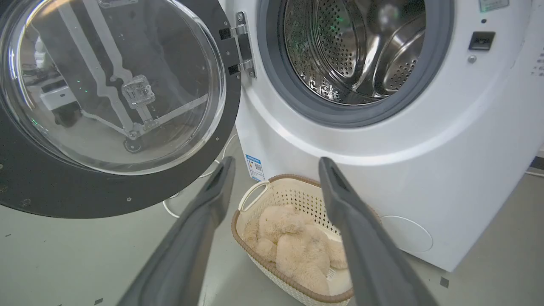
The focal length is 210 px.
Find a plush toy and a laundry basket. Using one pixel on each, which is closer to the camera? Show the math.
Plush toy: pixel (286, 238), depth ≈ 47.2 cm
Laundry basket: pixel (290, 189), depth ≈ 59.2 cm
Compare the depths: 47.2 < 59.2
Closer: plush toy
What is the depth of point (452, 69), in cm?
27.2
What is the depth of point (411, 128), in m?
0.34
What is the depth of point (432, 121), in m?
0.32
